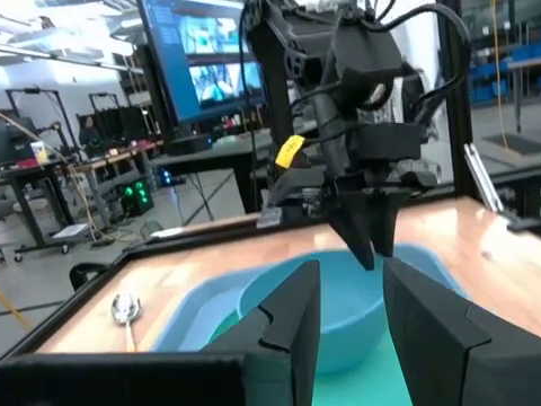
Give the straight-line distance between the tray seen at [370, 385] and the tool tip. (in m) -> About 0.259 m.
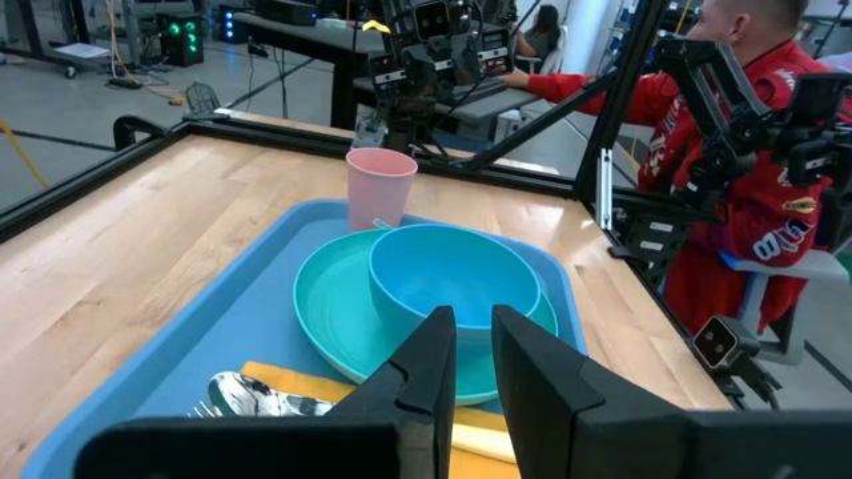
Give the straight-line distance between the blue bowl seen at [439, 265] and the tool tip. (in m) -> About 0.336 m.
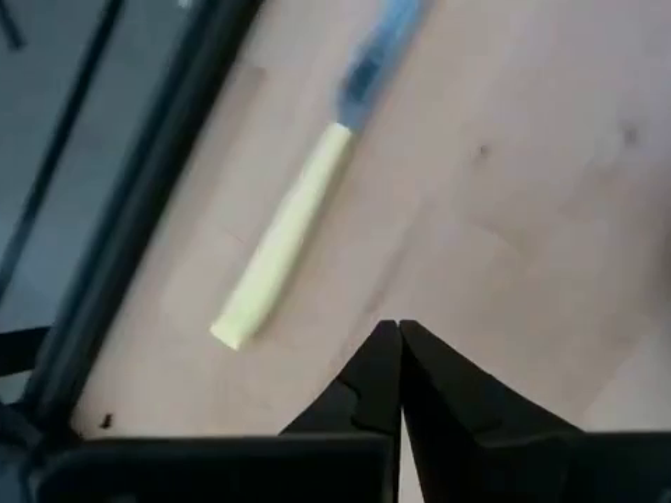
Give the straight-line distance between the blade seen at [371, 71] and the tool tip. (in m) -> About 0.126 m.
